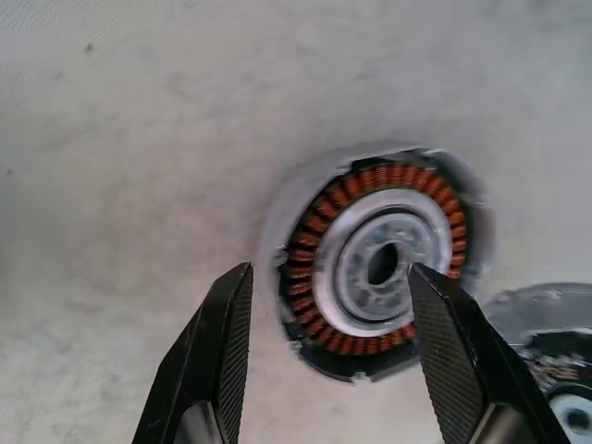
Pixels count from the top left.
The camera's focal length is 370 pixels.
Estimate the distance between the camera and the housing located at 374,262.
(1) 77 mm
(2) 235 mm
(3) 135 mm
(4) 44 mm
3
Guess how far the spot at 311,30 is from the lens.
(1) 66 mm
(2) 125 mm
2
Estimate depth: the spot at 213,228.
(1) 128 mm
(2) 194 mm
1
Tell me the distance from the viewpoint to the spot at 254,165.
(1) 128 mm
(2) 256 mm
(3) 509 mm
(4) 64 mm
1
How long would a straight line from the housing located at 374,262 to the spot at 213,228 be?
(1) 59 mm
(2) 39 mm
1
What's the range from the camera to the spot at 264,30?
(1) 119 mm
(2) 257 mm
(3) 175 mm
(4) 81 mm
1
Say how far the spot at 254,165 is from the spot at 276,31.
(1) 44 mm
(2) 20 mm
1
